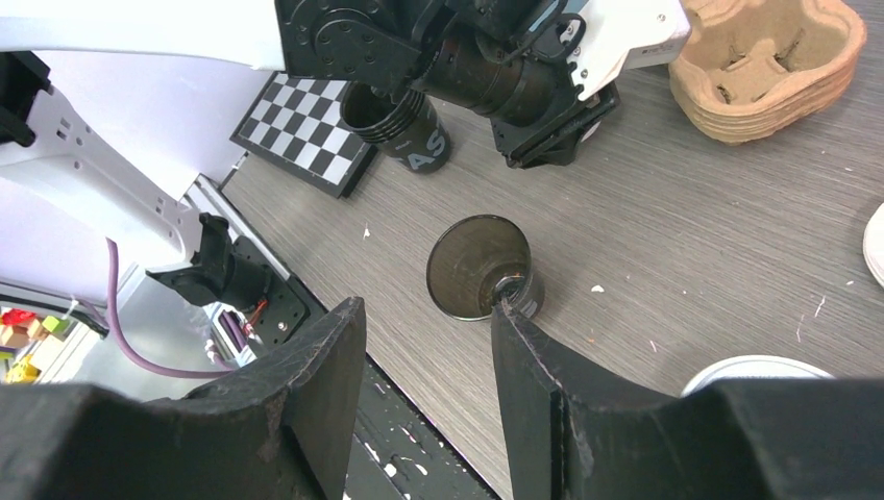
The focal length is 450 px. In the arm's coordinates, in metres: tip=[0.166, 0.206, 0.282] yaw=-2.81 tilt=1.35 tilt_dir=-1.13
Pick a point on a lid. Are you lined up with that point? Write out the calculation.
Lid: at (744, 367)
Spot straight below the gripper: (585, 404)
Offset right in the picture: about 0.116 m
Offset up in the picture: about 0.016 m
Picture right, in the arm's axes = (cos(yaw), sin(yaw)) = (cos(-2.81), sin(-2.81)) = (-0.946, -0.326)
Picture up, in the arm's axes = (-sin(yaw), cos(yaw)) = (0.326, -0.946)
Move = offset right * picture right + offset up * picture up = 0.116 * (-0.946, -0.326) + 0.016 * (0.326, -0.946) = (-0.105, -0.053) m
New position = tip + move = (0.166, 0.206) + (-0.105, -0.053) = (0.061, 0.153) m
Length of the move = sqrt((-0.105)^2 + (-0.053)^2) = 0.118 m
Lined up (within 0.02 m)? 0.118 >= 0.02, so no
